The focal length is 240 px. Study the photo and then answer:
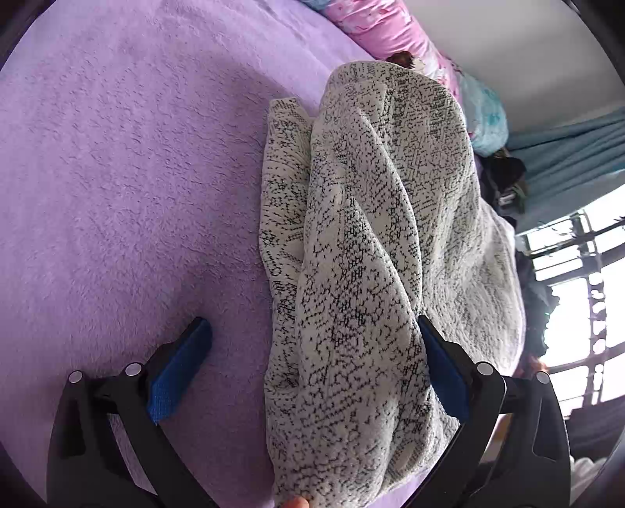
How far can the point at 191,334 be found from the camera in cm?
8.6

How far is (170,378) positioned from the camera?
0.220 feet

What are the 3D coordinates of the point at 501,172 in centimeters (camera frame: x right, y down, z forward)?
(93.9, -40.7, 84.5)

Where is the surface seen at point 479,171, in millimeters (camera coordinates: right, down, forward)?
(764, -379, 839)

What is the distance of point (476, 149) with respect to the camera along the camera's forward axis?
31.79 inches

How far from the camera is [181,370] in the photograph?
0.075 meters

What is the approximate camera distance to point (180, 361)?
2.97 inches

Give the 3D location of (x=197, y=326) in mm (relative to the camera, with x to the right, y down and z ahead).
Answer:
(-47, 30, 91)

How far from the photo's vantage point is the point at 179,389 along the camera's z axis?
71 millimetres

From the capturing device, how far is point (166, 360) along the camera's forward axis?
0.069 meters

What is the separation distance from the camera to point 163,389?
0.061 meters

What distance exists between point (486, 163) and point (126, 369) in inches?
52.00

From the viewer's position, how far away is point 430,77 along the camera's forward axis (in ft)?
1.606
